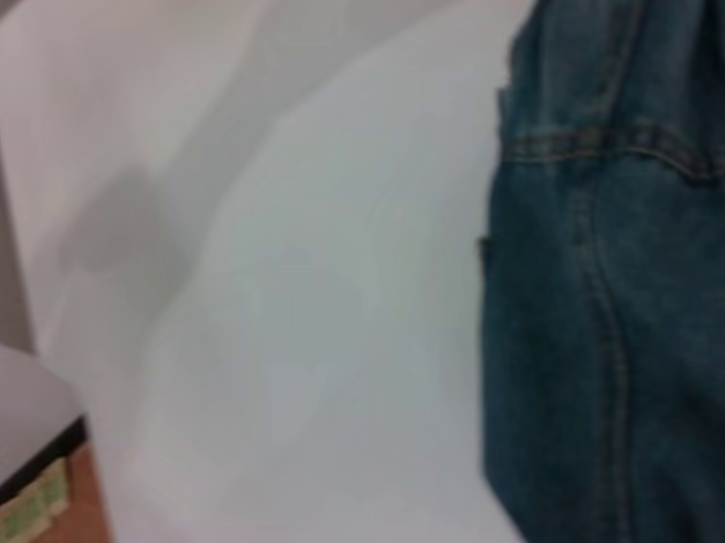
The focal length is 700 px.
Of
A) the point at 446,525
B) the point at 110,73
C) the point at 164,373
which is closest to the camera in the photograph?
the point at 446,525

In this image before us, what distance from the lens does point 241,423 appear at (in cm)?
32.6

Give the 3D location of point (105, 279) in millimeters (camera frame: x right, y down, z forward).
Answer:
(-152, 4, 419)

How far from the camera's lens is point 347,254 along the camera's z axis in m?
0.336

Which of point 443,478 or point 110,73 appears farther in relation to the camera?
point 110,73

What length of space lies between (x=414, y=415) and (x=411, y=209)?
0.098m

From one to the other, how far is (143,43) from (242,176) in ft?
0.560

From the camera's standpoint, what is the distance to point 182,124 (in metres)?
0.443

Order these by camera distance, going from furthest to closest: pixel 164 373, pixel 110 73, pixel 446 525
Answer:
pixel 110 73 > pixel 164 373 > pixel 446 525

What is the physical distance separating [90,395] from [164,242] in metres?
0.094

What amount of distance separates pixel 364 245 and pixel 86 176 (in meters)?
0.237

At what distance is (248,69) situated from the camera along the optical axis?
0.431 m

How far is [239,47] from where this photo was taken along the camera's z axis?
44.3 cm

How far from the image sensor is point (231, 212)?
38.9 cm

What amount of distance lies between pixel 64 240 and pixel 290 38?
0.193m

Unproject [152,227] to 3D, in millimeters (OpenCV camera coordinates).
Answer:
(-124, -26, 417)

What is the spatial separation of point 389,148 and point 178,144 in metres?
0.154

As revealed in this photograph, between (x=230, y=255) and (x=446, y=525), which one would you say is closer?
(x=446, y=525)

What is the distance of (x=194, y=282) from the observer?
38.0 centimetres

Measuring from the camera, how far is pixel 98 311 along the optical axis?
40.9 centimetres

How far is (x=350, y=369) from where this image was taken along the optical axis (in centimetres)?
30.7

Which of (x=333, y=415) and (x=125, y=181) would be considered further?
(x=125, y=181)

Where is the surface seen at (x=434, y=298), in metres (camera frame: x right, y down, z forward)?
(0.031, 0.012, 0.301)
